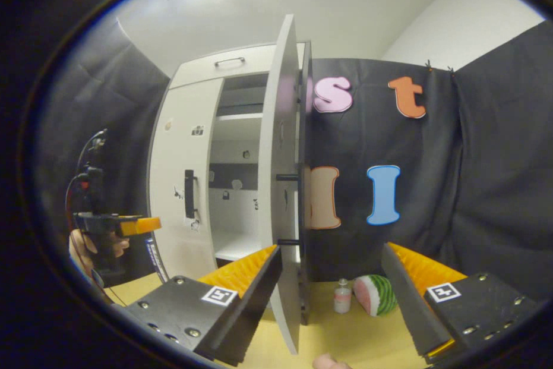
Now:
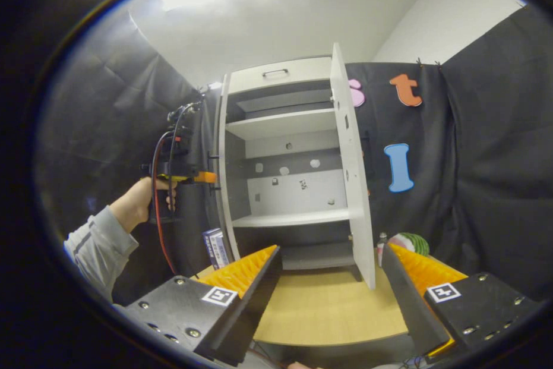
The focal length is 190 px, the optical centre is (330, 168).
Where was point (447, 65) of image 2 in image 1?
[462, 72]
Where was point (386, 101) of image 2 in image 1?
[380, 108]
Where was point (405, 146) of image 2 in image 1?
[395, 169]
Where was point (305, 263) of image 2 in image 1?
hidden
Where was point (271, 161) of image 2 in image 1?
[225, 171]
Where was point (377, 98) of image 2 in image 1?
[368, 104]
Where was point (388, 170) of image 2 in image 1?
[369, 197]
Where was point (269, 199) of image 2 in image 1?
[217, 216]
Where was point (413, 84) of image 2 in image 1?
[418, 91]
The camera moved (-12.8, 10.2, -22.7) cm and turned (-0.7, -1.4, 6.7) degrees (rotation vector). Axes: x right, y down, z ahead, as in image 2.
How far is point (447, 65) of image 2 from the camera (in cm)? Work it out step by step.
Same point in image 1: (462, 72)
Lens distortion: too large to triangulate
Estimated depth ≈ 96.8 cm
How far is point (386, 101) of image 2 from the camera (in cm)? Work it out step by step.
Same point in image 1: (380, 108)
Lens distortion: too large to triangulate
Estimated depth ≈ 108.6 cm
